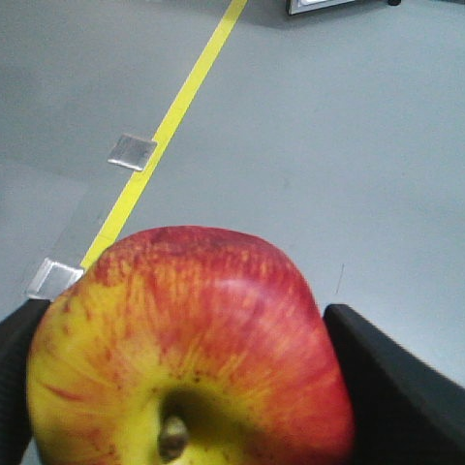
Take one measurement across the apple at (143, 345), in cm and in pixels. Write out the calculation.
Actual size ≈ 6.6 cm
Edges: (31, 345), (331, 345)
Size in the image = 331 − 31 = 300 px
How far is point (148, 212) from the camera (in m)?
1.327
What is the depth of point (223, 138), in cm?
144.1
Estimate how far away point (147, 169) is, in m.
1.408
